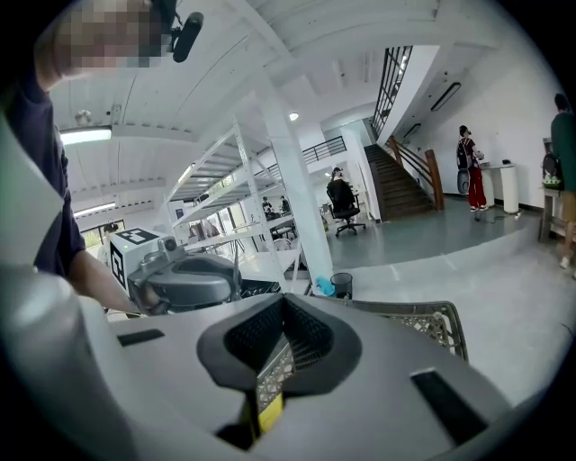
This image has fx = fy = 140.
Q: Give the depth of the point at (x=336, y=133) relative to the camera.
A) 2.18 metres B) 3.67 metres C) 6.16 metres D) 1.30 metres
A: C
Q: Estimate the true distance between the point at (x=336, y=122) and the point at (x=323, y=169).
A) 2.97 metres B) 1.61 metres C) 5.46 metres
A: A
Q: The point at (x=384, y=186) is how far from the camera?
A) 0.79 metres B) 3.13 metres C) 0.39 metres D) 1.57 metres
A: B
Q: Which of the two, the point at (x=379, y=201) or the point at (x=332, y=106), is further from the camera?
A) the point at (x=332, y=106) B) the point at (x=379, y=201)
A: A
